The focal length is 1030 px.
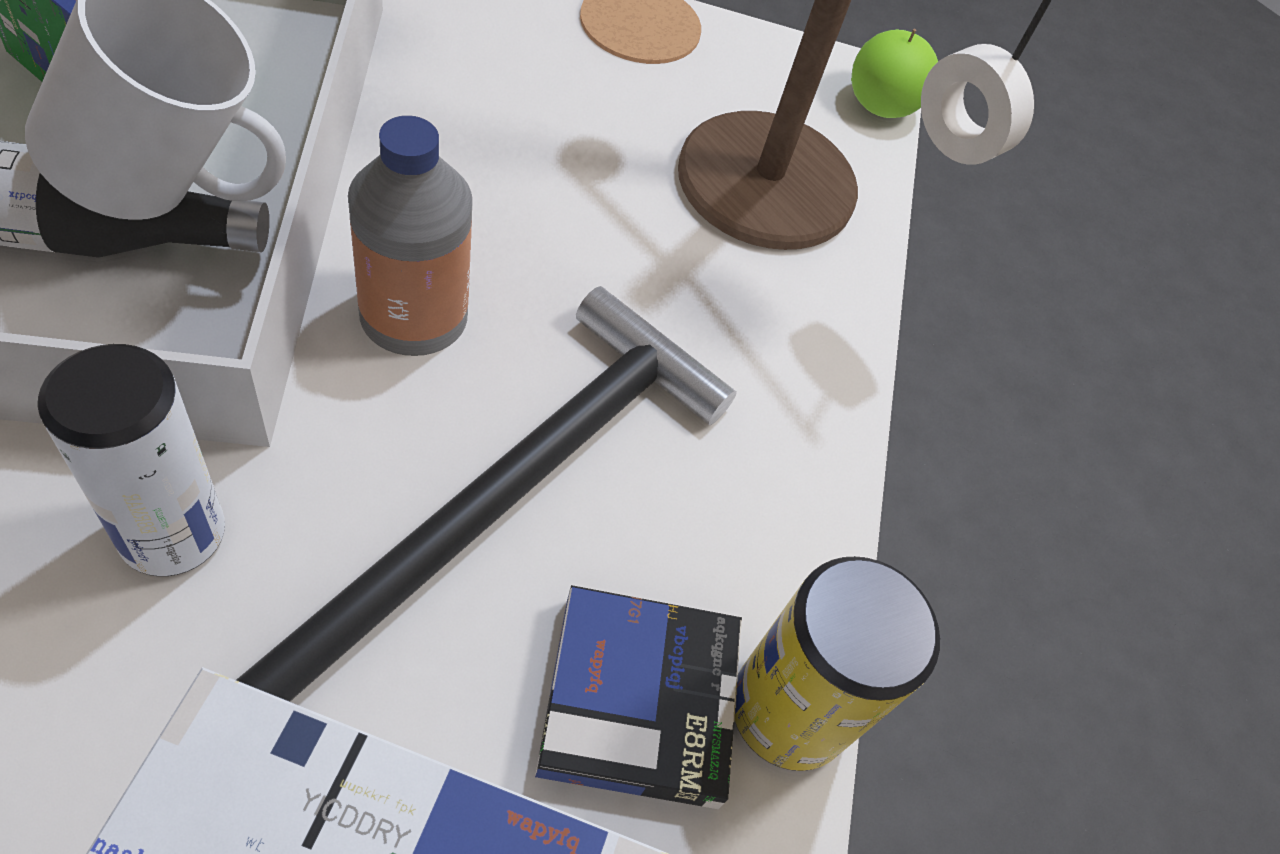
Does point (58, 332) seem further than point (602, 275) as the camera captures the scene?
No

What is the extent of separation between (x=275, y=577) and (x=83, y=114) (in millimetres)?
251

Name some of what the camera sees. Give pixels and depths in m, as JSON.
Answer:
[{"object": "mug", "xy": [134, 127], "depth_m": 0.511}, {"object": "can", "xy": [835, 662], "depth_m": 0.430}]

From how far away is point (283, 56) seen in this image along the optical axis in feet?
2.44

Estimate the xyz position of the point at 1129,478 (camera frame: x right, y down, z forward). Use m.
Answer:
(0.740, 0.078, 1.550)

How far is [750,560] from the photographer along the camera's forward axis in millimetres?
588

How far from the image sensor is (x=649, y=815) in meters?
0.50

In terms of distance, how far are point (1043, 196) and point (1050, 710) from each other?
0.98m

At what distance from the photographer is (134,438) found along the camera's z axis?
42.3 centimetres

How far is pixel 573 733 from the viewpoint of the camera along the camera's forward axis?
496mm

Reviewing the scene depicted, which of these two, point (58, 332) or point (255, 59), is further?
point (255, 59)

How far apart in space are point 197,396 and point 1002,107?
1.484 ft

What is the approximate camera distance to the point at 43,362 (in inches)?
20.22

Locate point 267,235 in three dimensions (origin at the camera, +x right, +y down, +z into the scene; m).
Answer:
(-0.229, -0.118, 0.631)

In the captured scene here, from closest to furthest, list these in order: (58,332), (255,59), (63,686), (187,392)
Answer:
1. (63,686)
2. (187,392)
3. (58,332)
4. (255,59)

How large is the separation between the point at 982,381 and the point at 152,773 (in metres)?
1.50

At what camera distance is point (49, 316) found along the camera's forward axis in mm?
595

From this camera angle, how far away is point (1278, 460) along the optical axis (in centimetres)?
162.0
